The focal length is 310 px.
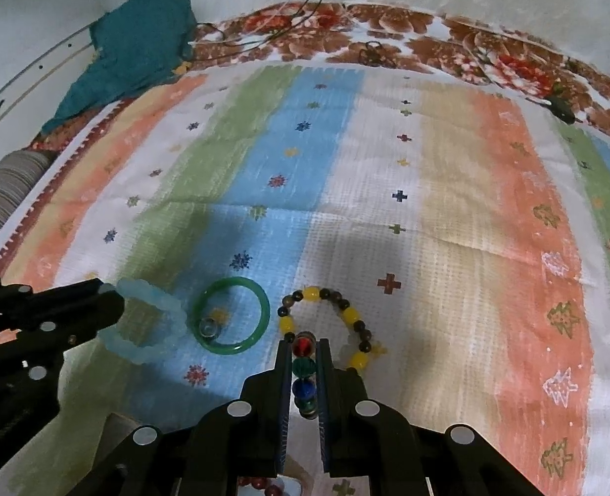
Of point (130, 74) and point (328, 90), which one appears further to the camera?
point (130, 74)

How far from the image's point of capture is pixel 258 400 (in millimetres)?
81

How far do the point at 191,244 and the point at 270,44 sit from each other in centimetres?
59.3

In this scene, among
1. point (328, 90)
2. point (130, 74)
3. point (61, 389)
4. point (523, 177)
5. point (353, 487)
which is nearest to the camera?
point (353, 487)

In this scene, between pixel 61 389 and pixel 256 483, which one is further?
pixel 61 389

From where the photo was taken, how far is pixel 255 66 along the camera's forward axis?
1.878 feet

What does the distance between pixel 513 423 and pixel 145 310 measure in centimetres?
35.0

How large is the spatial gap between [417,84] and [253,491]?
0.611 meters

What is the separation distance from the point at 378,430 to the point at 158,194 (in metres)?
0.382

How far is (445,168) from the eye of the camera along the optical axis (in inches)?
13.20

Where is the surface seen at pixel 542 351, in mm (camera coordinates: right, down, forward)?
(216, 87, 202)

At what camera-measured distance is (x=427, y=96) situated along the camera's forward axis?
1.451ft

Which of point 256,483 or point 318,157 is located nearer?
point 256,483

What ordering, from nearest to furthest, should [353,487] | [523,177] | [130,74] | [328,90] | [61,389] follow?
[353,487]
[61,389]
[523,177]
[328,90]
[130,74]

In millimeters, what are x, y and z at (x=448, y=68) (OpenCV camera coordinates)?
(296, -385, 507)

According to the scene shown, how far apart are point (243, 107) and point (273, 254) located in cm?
30.6

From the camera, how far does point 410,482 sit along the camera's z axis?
0.047m

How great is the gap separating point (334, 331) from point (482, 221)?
0.196m

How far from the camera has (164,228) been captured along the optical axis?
1.072 ft

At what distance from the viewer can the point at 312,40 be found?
0.614 m

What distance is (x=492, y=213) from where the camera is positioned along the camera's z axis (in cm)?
29.0

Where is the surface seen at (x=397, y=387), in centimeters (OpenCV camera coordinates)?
(7.0, 10.4, 20.5)

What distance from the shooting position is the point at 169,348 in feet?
0.799
